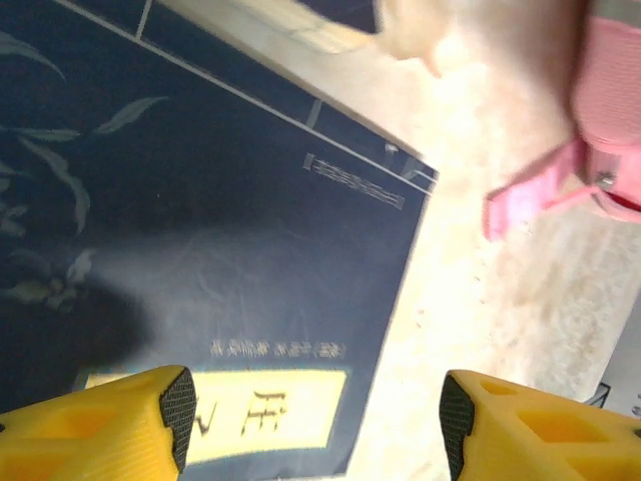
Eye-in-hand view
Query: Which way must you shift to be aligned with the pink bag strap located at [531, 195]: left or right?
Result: My answer: right.
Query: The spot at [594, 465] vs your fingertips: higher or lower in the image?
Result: The spot at [594, 465] is lower in the image.
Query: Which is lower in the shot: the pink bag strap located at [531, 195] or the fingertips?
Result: In the shot, the fingertips appear lower than the pink bag strap located at [531, 195].
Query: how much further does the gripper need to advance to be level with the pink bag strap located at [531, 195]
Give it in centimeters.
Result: Looks like 15.3 cm.
